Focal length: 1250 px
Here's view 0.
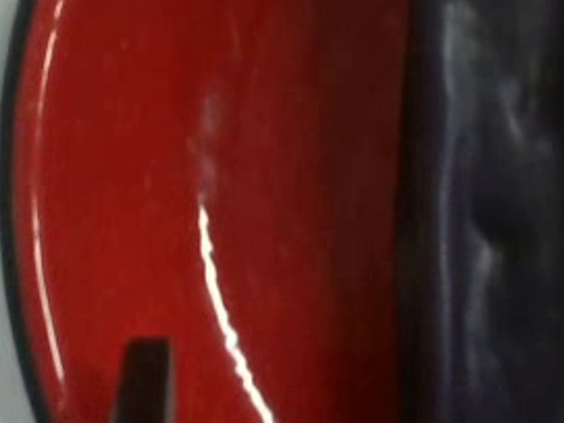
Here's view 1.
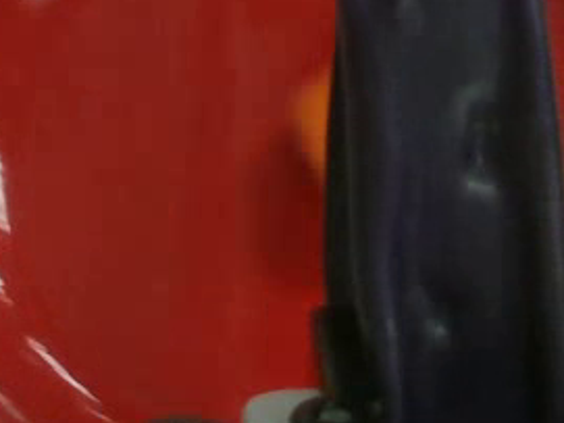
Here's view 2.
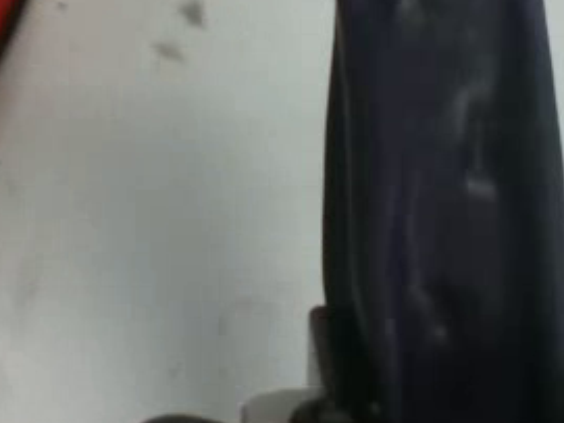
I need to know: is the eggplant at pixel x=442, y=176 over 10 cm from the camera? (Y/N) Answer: Y
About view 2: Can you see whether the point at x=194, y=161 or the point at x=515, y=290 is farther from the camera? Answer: point at x=194, y=161
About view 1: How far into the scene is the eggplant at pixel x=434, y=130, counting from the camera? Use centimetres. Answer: 14.9
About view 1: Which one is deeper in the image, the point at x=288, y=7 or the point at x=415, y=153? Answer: point at x=288, y=7
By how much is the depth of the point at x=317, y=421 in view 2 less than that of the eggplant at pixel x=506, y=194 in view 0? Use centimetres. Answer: 7.6
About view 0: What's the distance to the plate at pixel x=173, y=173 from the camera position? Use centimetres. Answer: 23.4
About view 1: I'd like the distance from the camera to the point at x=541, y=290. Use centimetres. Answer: 15.0
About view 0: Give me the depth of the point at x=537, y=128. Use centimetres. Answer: 20.9
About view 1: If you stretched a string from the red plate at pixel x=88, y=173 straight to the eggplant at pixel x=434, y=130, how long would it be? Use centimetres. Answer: 26.5
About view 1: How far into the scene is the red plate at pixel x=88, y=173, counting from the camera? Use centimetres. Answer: 40.1
